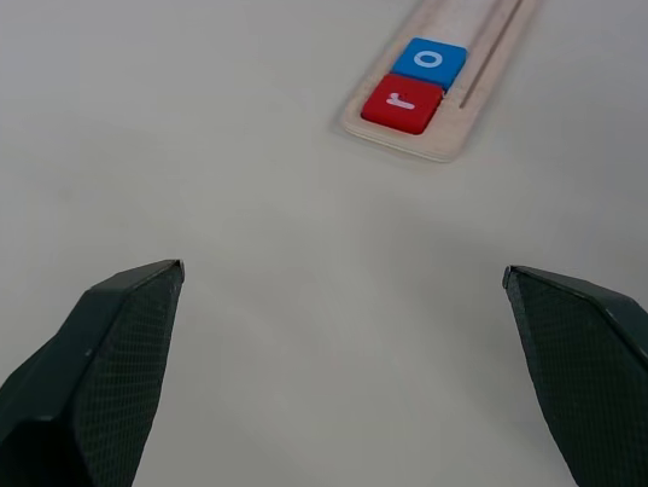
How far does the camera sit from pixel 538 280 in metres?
0.092

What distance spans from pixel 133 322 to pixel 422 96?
0.777ft

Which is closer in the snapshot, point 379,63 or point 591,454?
point 591,454

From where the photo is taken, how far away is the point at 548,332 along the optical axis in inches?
3.41

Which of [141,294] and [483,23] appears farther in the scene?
[483,23]

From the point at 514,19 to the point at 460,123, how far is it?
0.339ft

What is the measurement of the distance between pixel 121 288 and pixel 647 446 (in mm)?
78

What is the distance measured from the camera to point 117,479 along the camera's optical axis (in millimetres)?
67

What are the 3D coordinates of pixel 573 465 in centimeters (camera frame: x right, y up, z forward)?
(4.1, -3.6, 7.7)

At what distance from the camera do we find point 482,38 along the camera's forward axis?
1.001ft

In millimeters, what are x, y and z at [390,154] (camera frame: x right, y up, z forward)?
(36, 49, 264)

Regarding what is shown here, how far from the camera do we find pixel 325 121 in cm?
28.5

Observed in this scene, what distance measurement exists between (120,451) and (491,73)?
0.940 feet

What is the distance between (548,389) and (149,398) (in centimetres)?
7.0

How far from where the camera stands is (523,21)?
310 millimetres

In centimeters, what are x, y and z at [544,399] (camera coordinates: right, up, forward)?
(4.0, -2.9, 8.6)

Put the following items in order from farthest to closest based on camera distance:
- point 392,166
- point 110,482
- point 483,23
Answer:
point 483,23, point 392,166, point 110,482

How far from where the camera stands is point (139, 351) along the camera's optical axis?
76 mm

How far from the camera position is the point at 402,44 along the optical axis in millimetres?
308

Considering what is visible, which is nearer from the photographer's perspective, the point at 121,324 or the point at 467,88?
the point at 121,324

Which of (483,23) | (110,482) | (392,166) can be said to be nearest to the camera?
(110,482)

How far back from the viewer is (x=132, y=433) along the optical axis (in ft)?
0.236

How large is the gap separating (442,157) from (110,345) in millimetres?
219
